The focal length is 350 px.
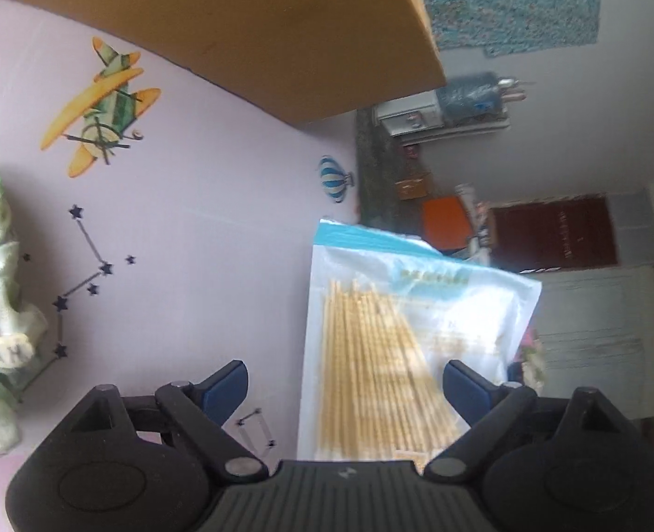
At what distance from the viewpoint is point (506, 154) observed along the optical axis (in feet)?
7.85

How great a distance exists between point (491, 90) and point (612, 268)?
247.1cm

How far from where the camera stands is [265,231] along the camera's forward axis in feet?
0.64

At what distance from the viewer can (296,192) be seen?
22.7cm

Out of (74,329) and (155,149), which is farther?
(155,149)

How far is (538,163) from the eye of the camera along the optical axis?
2.42 meters

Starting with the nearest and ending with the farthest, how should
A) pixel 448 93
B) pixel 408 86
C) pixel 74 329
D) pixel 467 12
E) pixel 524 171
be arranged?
pixel 74 329 < pixel 408 86 < pixel 467 12 < pixel 448 93 < pixel 524 171

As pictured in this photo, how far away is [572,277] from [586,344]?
0.73 metres

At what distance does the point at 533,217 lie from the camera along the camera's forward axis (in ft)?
10.04

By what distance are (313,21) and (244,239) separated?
115 millimetres

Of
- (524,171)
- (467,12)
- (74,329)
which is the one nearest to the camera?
(74,329)

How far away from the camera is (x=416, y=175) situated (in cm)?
247.2

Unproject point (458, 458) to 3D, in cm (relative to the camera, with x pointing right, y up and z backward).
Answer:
(2.6, -3.8, -5.8)

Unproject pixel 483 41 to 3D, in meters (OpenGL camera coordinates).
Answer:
(0.836, 1.250, -1.470)

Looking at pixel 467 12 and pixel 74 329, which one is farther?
pixel 467 12

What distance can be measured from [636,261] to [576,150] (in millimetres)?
1525

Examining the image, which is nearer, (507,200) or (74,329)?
(74,329)

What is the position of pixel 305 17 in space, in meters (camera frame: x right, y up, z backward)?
(-0.011, 0.109, -0.124)

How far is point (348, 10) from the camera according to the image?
0.396 ft

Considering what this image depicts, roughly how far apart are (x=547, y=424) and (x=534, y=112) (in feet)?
8.28

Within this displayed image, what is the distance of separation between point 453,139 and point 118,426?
8.706ft

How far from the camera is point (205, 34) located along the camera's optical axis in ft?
0.41

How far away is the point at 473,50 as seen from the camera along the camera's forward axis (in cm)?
154.7
